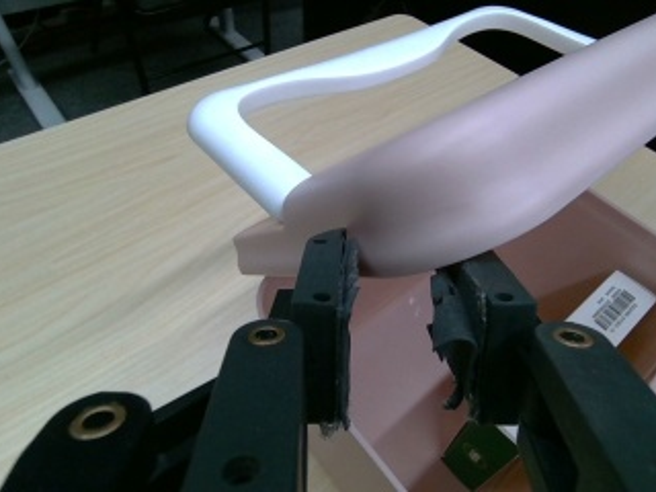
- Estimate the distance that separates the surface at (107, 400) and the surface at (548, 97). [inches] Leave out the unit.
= 3.8
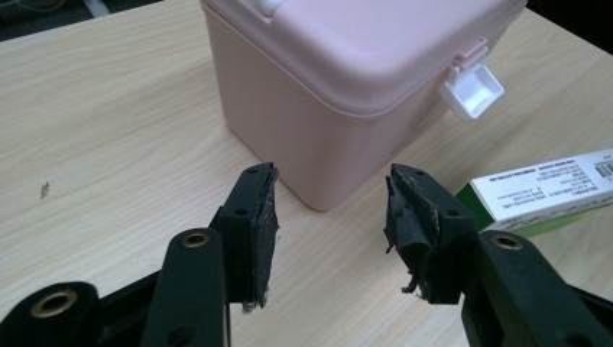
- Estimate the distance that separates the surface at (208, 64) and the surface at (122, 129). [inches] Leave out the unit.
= 4.8
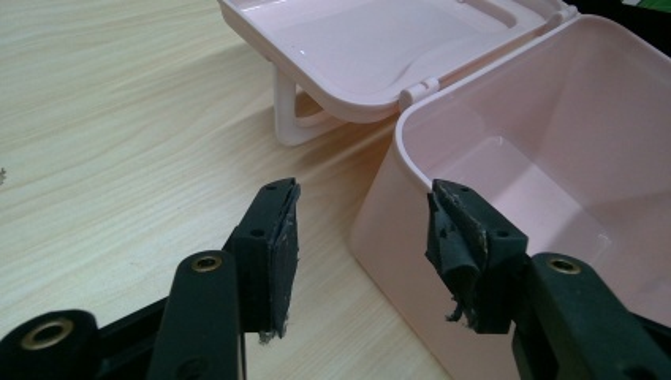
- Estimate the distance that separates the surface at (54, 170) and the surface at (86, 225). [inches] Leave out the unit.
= 2.1
